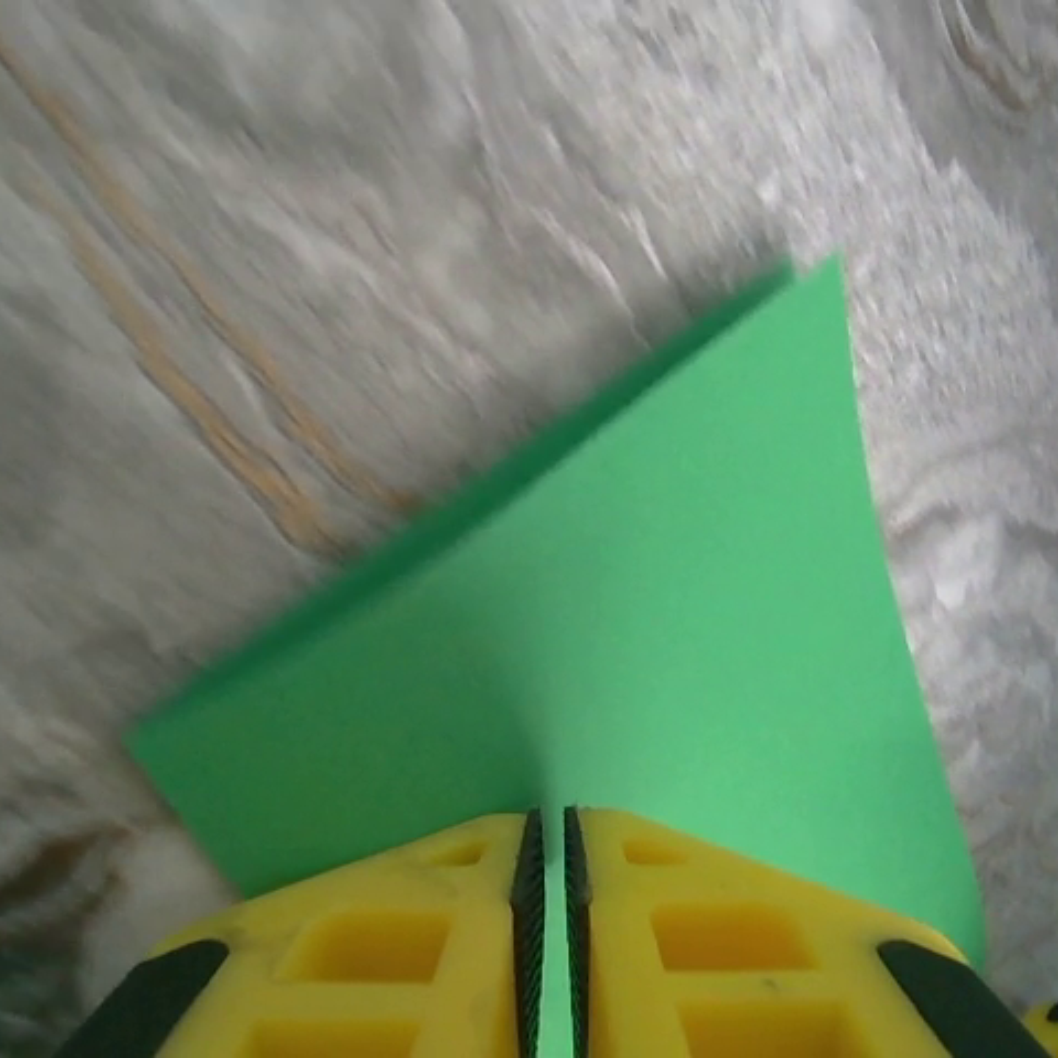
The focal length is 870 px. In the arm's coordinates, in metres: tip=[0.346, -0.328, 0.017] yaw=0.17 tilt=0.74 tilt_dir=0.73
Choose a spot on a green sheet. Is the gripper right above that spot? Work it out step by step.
Green sheet: pixel (642, 622)
Going straight down, the gripper lands at: (529, 843)
Offset right in the picture ≈ 0.015 m
Offset up in the picture ≈ 0.023 m
Picture right, in the arm's axes = (cos(yaw), sin(yaw)) = (cos(0.17), sin(0.17)) = (0.986, 0.169)
Picture up, in the arm's axes = (-sin(yaw), cos(yaw)) = (-0.169, 0.986)
Move = offset right · picture right + offset up · picture up = 0.015 · (0.986, 0.169) + 0.023 · (-0.169, 0.986) = (0.011, 0.025) m
Target = tip + move = (0.346, -0.328) + (0.011, 0.025) = (0.357, -0.303) m
Length of the move = √(0.011² + 0.025²) = 0.027 m
Lined up (within 0.02 m)? 0.027 ≥ 0.02, so no
